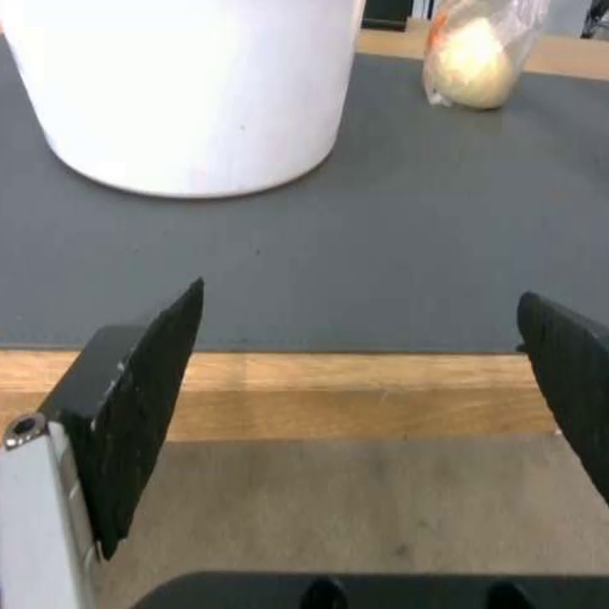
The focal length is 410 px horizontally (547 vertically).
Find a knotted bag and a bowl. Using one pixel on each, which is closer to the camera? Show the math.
Knotted bag: pixel (471, 63), depth ≈ 35.8 cm
Bowl: pixel (177, 85), depth ≈ 18.2 cm
Compare the depths: 18.2 < 35.8
Closer to the camera: bowl
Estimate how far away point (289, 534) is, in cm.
91.3
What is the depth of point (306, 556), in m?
0.886
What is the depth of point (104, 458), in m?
0.079
